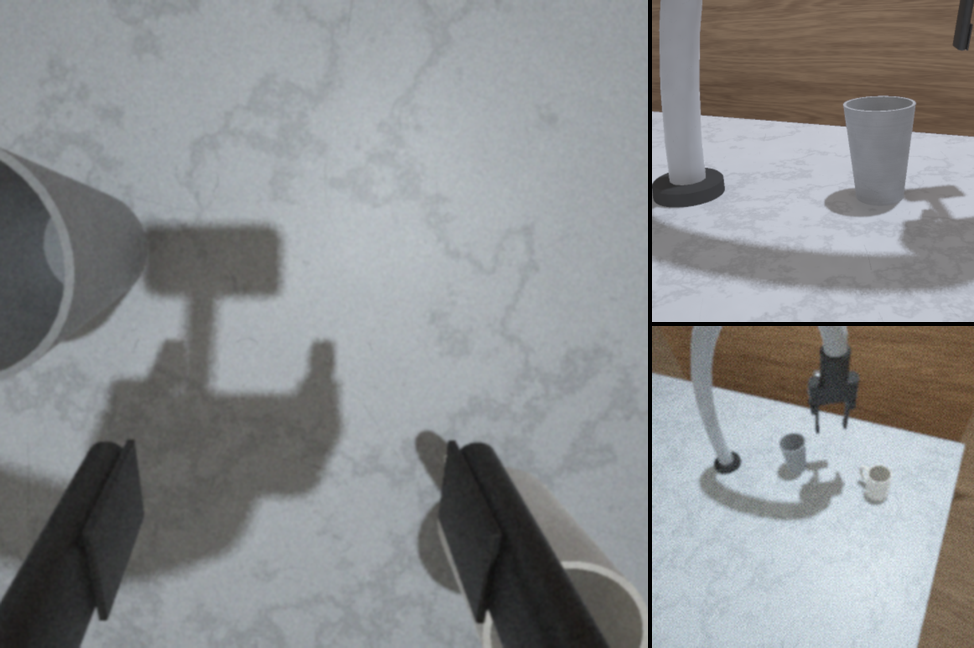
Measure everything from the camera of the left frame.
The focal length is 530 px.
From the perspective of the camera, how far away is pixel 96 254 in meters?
0.18

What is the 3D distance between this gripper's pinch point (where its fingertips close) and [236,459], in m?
0.19

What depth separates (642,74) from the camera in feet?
0.86

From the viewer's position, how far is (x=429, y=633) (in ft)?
1.04

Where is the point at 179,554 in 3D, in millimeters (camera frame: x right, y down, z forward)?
(-84, 134, 306)

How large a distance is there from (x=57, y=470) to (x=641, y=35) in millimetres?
371

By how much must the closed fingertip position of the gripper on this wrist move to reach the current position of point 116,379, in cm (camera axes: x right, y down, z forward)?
(-10.7, -0.2, 17.2)

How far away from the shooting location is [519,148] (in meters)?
0.27

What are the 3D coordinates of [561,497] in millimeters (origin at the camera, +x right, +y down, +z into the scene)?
(128, 95, 302)

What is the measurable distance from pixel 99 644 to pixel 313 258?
26.8cm

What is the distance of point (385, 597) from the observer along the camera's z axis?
313 mm

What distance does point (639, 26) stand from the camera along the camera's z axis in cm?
25.8

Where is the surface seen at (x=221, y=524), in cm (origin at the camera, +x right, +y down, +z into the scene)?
(-5.9, 11.5, 30.3)

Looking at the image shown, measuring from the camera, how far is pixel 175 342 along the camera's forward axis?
0.925 feet

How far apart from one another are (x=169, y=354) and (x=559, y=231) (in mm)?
210

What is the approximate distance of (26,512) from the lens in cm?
30.0

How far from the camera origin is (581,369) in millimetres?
289

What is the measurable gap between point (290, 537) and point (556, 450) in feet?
0.51

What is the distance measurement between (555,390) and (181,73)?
0.819 ft

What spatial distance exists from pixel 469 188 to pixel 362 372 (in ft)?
0.35
